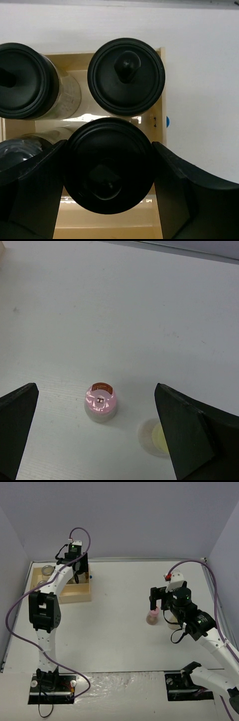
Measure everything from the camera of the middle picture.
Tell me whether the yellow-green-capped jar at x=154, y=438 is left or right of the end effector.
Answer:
Right.
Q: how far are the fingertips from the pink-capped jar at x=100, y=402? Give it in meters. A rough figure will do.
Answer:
~0.14 m.
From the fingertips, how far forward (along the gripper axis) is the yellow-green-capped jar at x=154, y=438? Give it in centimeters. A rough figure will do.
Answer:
~2 cm.
